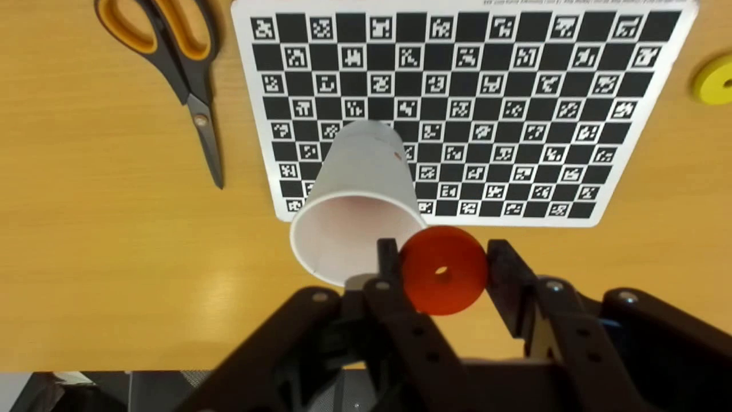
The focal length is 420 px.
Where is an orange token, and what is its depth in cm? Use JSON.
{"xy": [441, 253], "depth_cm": 16.5}
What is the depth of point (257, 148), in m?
0.366
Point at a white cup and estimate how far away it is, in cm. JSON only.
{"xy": [359, 209], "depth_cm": 34.3}
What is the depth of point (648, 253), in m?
0.439
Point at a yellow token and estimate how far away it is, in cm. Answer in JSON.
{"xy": [712, 83], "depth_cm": 29.7}
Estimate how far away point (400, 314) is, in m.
0.105
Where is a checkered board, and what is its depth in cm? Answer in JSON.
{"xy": [512, 87], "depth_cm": 30.3}
